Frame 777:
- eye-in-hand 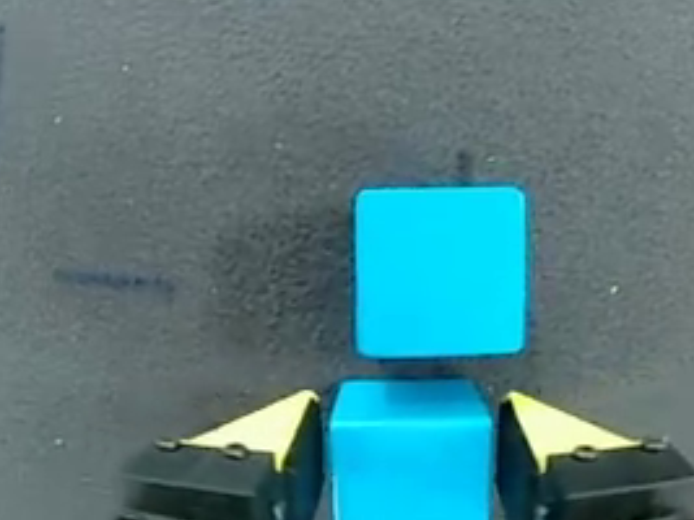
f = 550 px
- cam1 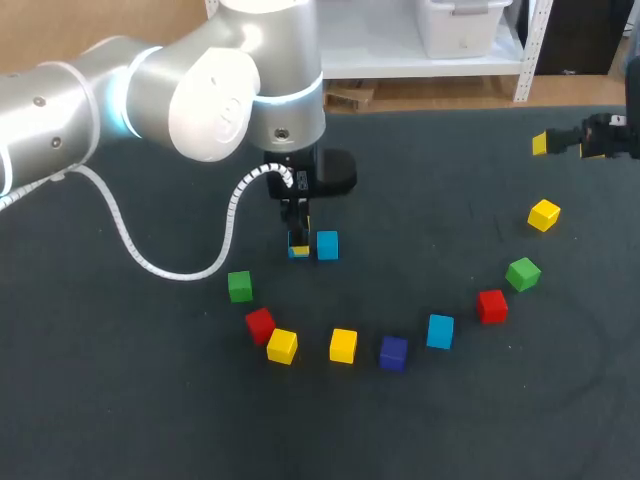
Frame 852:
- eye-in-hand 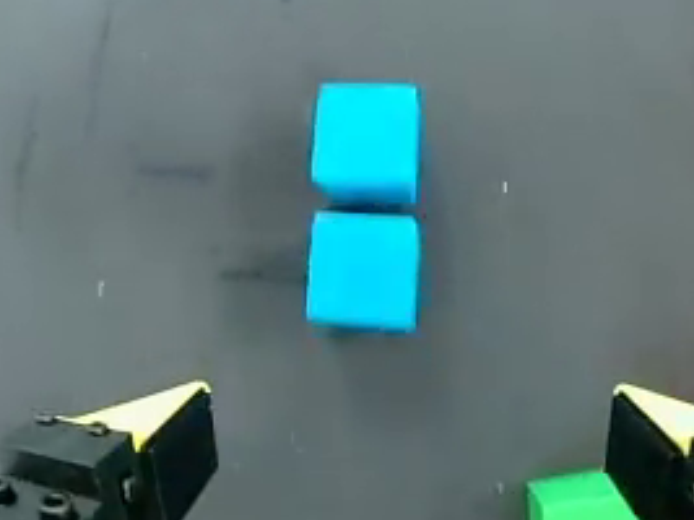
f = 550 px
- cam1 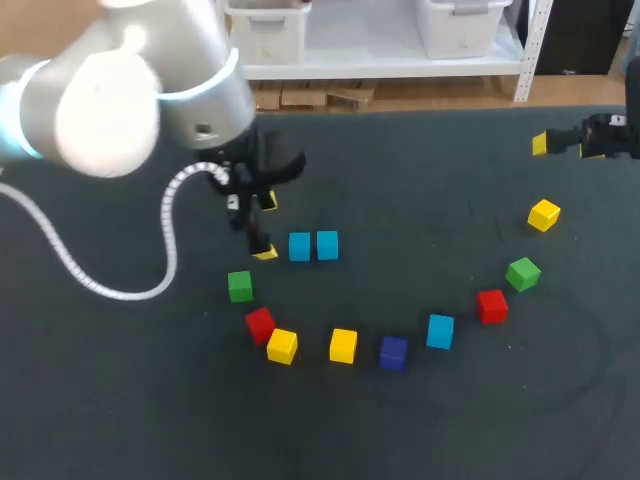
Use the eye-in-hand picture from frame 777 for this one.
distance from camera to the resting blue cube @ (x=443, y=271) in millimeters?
96
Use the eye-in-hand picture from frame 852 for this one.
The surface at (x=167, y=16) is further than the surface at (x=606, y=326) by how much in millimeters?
38
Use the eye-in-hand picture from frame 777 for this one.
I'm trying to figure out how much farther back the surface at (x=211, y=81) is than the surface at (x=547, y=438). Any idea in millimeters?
41
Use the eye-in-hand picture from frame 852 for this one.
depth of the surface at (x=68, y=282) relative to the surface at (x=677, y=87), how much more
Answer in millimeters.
29
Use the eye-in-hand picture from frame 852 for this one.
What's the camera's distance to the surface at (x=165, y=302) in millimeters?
195
